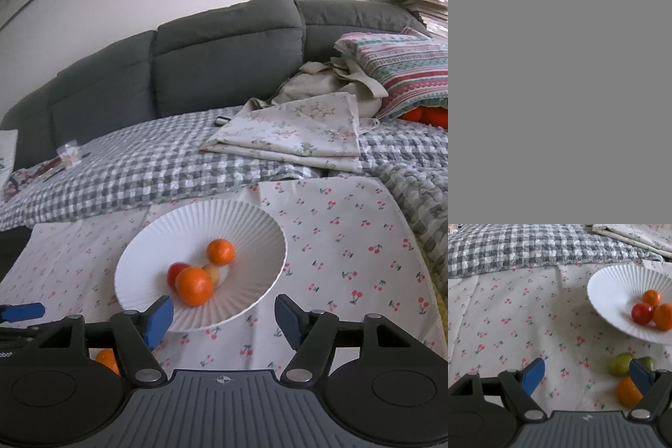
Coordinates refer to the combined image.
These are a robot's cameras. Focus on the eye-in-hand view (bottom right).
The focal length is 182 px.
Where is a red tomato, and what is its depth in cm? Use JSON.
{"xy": [642, 313], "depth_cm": 27.7}
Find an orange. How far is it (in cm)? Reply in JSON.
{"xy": [627, 392], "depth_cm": 19.0}
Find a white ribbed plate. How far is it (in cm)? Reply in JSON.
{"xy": [613, 281], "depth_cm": 34.0}
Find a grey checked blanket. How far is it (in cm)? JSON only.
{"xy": [521, 238], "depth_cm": 39.4}
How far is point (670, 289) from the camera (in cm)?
34.6
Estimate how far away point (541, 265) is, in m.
0.394
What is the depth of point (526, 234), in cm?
40.3
